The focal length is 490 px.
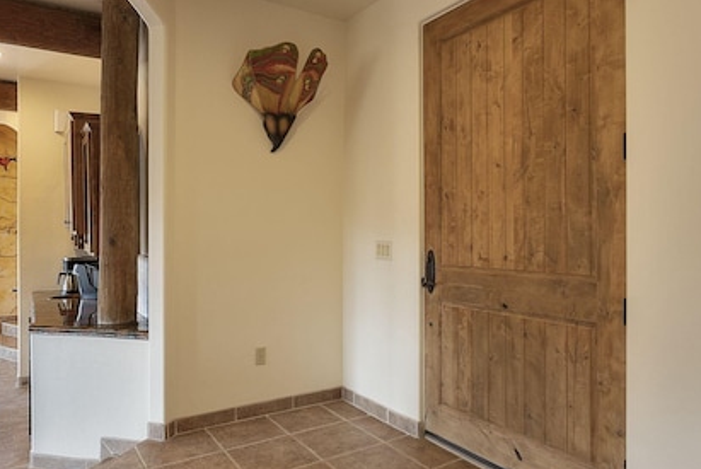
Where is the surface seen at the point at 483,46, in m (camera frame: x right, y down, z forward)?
(0.69, -0.97, 2.52)

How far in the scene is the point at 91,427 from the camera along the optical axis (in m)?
3.12

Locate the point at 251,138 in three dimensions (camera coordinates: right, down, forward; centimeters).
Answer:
(-65, -63, 325)

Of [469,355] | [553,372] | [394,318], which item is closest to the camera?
[553,372]

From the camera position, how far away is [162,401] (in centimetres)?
292

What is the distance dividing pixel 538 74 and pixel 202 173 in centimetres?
201

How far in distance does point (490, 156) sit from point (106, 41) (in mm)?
2642

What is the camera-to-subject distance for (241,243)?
3.24m

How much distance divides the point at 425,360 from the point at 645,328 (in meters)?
1.36

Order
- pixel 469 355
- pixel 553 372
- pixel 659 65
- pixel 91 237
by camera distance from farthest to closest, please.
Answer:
pixel 91 237
pixel 469 355
pixel 553 372
pixel 659 65

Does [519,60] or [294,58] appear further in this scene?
[294,58]

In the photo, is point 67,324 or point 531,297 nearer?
point 531,297

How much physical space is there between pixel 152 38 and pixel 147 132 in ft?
1.85

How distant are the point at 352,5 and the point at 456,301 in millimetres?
2097

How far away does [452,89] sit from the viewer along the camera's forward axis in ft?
8.89

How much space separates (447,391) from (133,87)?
276cm

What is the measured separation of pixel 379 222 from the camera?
10.7ft

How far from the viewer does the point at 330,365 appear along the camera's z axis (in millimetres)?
3570

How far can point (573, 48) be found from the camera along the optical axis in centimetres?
207

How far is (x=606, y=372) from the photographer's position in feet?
6.45

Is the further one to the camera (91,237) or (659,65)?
(91,237)

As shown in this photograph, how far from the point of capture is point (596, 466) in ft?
6.61

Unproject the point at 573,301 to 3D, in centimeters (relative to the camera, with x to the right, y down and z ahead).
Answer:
(96, 29, 209)
